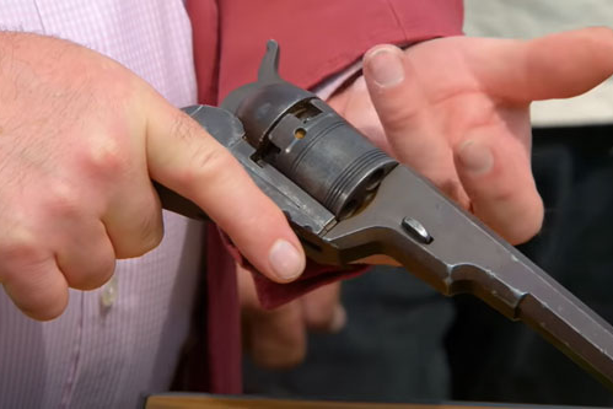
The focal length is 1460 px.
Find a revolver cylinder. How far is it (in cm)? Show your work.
Location: (313, 148)
Edge pixels: (246, 98), (374, 193)
Size in pixels = sqrt((374 - 246)**2 + (193 - 98)**2) = 159 px
True size ~ 5.8 cm
Distance from the camera = focal length * true size / size in pixels = 1460 * 5.8 / 159 = 53.3 cm
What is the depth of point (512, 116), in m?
0.595
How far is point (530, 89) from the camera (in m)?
0.576
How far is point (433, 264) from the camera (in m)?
0.513
